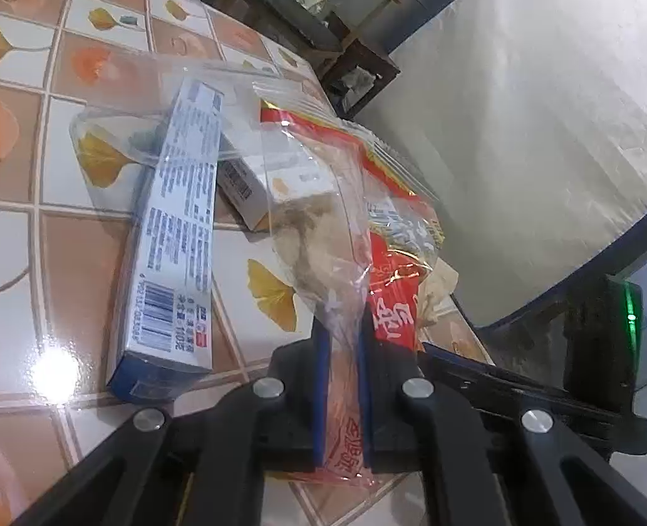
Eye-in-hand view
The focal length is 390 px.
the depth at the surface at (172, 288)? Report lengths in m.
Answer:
Around 0.140 m.
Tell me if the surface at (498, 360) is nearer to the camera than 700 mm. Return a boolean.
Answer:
false
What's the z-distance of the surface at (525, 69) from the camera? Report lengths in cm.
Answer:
138.8 cm.
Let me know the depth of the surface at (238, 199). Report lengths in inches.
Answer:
10.0 in or so.
